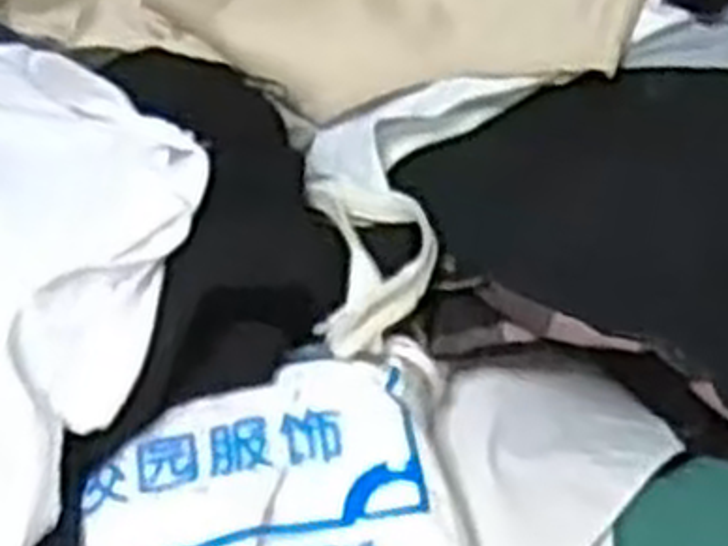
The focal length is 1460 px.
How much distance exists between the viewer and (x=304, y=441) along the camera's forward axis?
727 mm

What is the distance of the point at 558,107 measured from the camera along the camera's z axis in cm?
86.8

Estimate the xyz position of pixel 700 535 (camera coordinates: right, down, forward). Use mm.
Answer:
(177, 139, 757)

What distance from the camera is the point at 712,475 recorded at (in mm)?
786

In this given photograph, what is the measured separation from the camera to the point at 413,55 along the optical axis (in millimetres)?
908

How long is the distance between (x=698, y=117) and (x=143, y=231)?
325mm

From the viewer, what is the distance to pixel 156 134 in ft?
2.599

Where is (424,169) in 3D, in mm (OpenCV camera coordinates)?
(36, -60, 842)

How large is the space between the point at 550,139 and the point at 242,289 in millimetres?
220

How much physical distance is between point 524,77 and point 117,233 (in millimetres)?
268

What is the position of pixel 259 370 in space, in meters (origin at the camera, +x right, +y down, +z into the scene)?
(-0.051, 0.049, 0.754)

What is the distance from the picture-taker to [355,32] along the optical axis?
3.044 feet

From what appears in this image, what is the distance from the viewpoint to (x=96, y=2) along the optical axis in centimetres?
102.3

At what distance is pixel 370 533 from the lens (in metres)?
0.706

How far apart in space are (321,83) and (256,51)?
5.2 centimetres

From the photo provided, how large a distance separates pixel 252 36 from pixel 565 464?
0.348 metres

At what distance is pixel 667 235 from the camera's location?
2.674 feet
